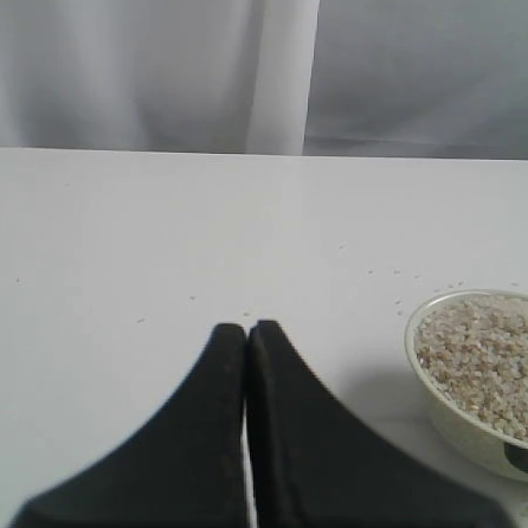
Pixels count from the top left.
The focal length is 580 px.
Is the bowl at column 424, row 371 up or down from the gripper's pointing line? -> down
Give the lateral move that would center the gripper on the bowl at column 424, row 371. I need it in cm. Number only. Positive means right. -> 9.5
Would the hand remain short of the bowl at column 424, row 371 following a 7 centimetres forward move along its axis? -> Yes.
